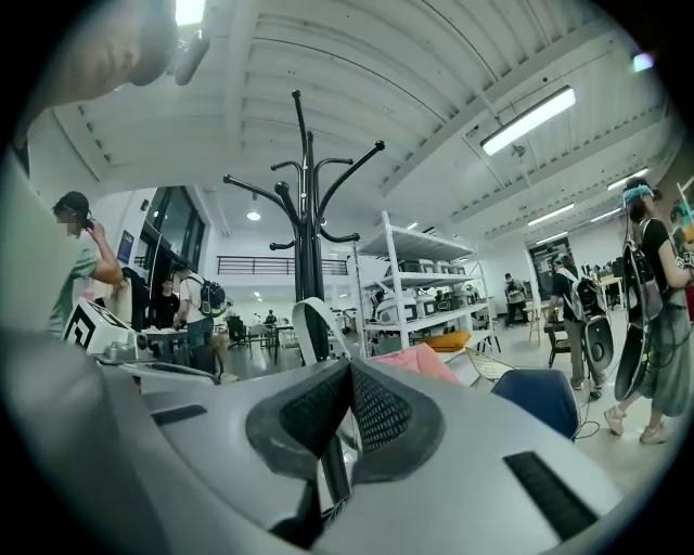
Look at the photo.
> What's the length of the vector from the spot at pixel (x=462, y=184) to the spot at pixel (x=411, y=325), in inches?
99.5 inches.
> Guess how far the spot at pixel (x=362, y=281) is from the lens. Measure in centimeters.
173.9 centimeters.
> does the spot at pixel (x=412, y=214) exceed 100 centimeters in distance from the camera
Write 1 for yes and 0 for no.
1
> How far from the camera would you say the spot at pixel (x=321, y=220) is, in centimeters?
34.3 centimeters.
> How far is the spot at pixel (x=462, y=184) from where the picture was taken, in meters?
2.164 meters.
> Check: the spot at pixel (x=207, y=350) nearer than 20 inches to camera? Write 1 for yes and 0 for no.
0
